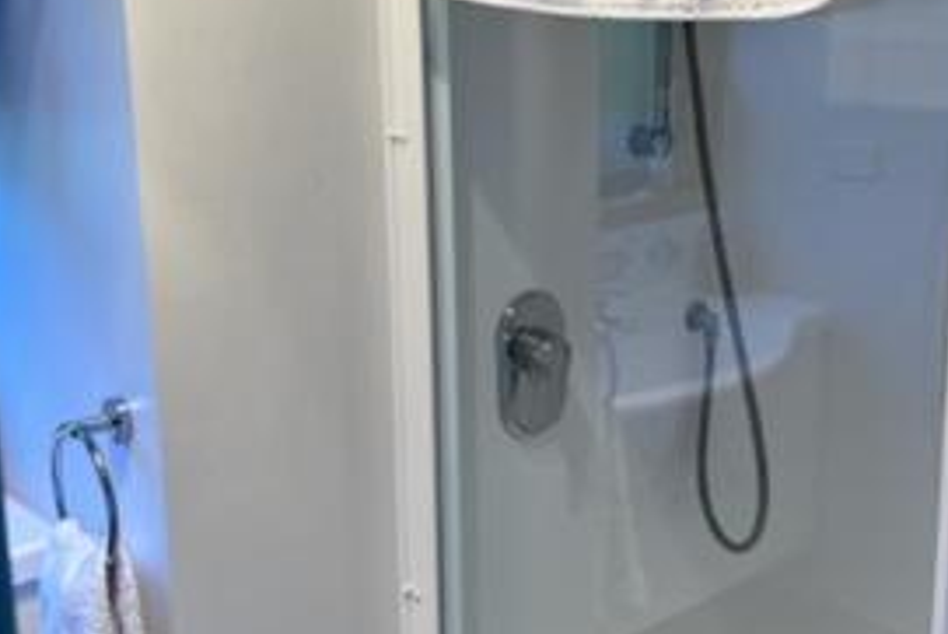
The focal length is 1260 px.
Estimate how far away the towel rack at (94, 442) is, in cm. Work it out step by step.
Opposite edges: (129, 400), (108, 573)
Real size ≈ 21.8 cm
Size in the image = √((129 − 108)² + (573 − 400)²) = 174 px
Distance from the camera = focal length × real size / size in the image = 1260 × 21.8 / 174 = 157.9 cm
